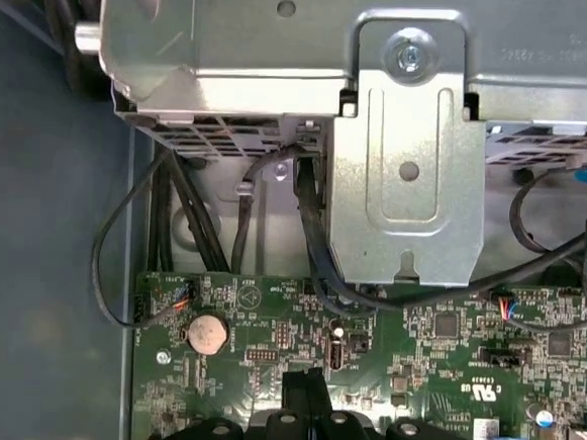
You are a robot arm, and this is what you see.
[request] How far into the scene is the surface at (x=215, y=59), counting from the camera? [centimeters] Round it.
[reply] 13
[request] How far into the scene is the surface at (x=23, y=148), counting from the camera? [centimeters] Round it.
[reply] 12
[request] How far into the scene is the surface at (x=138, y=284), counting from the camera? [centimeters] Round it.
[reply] 21
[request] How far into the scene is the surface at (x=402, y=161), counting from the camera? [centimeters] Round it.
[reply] 13
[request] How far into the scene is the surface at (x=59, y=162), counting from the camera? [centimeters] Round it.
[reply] 14
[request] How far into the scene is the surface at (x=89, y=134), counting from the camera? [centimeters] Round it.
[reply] 16
